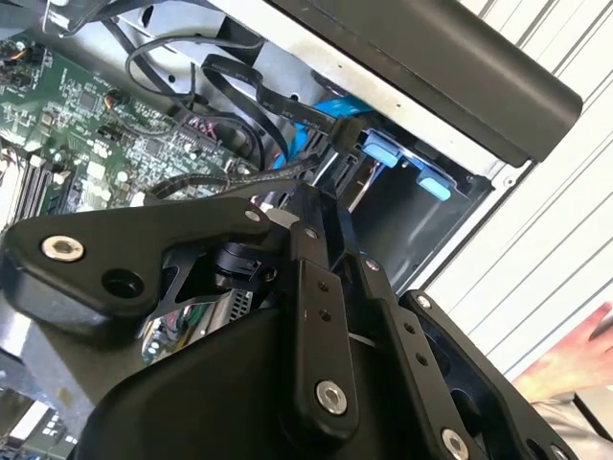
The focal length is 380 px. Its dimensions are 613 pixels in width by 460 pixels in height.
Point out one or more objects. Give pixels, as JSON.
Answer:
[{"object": "black disk wire", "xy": [221, 183]}]

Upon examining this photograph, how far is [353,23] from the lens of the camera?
0.139 m

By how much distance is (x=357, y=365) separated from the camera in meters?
0.085

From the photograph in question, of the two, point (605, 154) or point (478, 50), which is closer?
point (478, 50)

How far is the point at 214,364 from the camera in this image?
70 millimetres

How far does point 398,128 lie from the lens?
0.569ft

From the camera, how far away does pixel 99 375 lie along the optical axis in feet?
0.210

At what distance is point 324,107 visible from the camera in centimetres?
16.2

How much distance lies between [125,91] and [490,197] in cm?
28.2

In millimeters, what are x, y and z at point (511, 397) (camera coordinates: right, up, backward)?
(49, -40, -90)

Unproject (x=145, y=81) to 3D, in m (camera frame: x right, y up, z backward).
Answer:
(-0.129, 0.118, -0.304)

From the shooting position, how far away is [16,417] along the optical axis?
0.335 meters

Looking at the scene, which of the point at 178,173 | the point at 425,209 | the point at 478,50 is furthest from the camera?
the point at 178,173

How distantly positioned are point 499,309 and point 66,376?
16.65 inches

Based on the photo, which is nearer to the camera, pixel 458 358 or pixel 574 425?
pixel 458 358

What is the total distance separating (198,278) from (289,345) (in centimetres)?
4.2

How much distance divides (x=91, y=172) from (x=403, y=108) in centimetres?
28.4

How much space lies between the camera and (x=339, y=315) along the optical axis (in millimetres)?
87
